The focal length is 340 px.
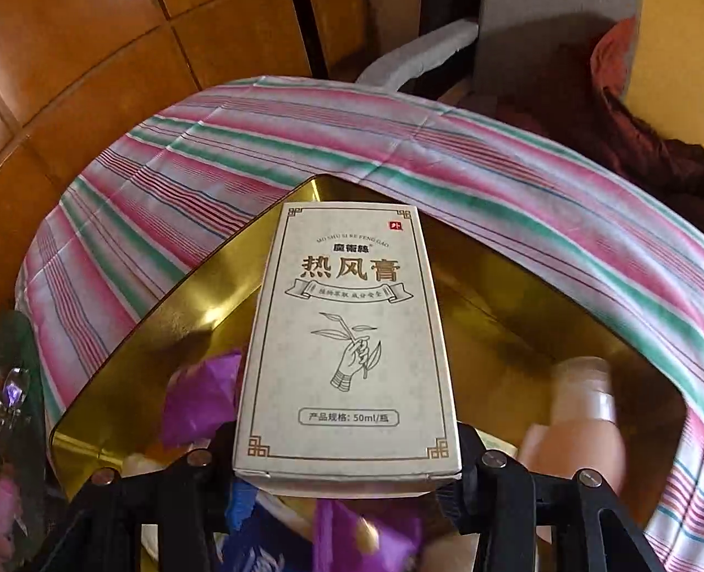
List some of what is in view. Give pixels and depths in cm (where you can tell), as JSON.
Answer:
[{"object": "gold tin tray", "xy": [216, 305], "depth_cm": 21.8}, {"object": "yellow cushion", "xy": [700, 52]}, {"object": "cream medicine box", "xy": [348, 344], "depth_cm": 8.5}]

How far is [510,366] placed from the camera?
0.581ft

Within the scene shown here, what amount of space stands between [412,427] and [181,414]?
143mm

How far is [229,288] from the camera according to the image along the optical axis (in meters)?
0.22

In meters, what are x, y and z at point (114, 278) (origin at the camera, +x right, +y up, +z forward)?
(-0.238, 0.011, 0.279)

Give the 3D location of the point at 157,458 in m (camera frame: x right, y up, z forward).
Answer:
(-0.117, -0.103, 0.159)

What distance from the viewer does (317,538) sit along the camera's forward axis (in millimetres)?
106

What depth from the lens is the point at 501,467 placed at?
0.07m

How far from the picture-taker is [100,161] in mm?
457

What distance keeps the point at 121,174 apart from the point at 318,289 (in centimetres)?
49.1

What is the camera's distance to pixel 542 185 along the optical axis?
24.5 centimetres

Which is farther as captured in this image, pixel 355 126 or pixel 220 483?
pixel 355 126

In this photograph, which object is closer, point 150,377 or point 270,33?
point 150,377

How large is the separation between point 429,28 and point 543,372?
957mm

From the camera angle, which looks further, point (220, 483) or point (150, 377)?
point (150, 377)

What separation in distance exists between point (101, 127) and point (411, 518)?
79.1 centimetres

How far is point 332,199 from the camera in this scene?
23.1 centimetres

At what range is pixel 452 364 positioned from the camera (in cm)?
18.5
